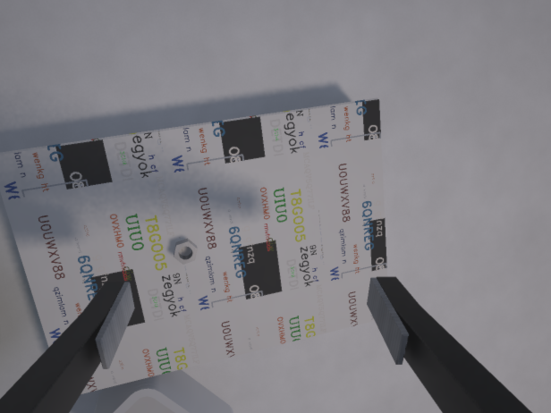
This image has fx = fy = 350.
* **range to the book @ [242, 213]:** 8.6 inches.
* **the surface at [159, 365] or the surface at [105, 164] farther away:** The surface at [159, 365].
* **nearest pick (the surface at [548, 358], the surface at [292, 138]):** The surface at [292, 138].
